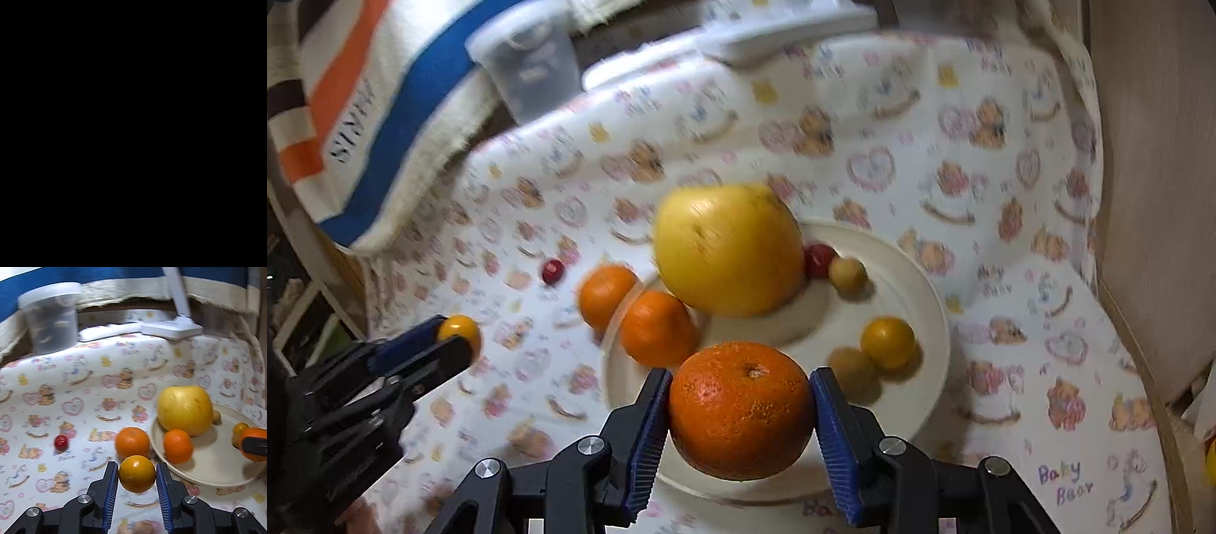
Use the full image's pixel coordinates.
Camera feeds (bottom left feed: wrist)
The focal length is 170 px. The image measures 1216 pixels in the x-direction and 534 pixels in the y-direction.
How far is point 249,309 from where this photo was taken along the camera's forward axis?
0.820 ft

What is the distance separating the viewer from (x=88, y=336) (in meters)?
0.278

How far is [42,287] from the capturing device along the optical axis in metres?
0.180

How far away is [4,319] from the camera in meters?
0.180

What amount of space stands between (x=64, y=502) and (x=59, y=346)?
0.726ft

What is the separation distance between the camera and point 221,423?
0.951 ft

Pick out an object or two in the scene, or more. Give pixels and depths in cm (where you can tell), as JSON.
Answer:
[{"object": "lidded clear tub", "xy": [50, 319]}, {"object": "teddy-print cloth", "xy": [24, 431], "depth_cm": 25.3}, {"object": "red cherry", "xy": [60, 442], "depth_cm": 25.1}, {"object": "small yellow-orange fruit", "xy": [137, 473], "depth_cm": 10.9}, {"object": "cream plate", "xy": [217, 473], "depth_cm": 19.9}]

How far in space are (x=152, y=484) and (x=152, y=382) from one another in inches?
8.57

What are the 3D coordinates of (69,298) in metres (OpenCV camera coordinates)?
(-0.095, -0.157, 0.213)

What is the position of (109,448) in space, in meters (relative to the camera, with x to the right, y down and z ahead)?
(-0.038, 0.074, 0.260)

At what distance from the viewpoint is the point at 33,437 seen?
259 millimetres

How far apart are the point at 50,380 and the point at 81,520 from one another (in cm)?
22.6

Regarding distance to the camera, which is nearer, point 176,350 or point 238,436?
point 238,436

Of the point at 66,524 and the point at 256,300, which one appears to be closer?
the point at 66,524

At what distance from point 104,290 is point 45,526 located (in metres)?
0.314

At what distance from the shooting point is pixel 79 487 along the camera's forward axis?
0.639ft

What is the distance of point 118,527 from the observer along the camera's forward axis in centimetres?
14.7
